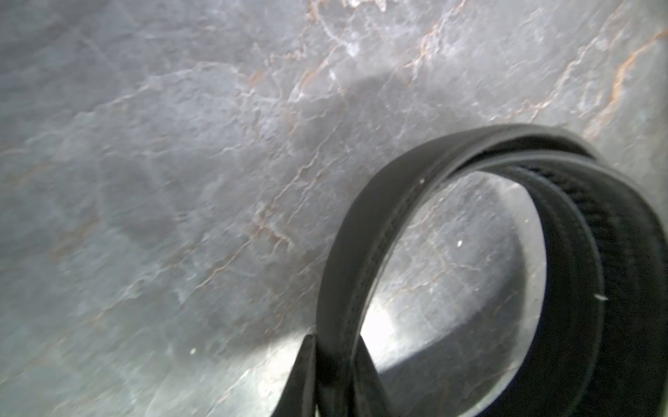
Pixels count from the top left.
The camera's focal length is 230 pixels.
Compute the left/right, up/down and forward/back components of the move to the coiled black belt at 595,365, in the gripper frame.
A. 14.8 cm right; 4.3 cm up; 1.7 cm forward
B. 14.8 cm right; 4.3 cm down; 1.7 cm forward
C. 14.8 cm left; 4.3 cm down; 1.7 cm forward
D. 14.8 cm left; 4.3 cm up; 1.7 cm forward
B

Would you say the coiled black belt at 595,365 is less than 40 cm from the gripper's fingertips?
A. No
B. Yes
B

